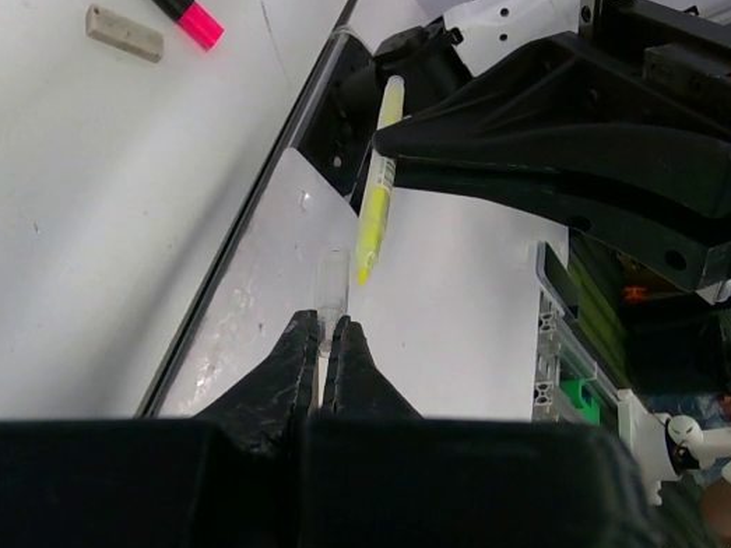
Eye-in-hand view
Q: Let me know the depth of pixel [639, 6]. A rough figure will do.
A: It's about 0.19 m away.
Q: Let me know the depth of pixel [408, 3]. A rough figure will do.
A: It's about 0.75 m away.
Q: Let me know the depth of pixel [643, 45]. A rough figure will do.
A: It's about 0.19 m away.
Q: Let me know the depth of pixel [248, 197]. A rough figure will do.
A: It's about 0.46 m away.
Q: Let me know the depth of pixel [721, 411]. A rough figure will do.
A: It's about 3.76 m away.
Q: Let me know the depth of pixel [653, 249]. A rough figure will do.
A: It's about 0.18 m away.
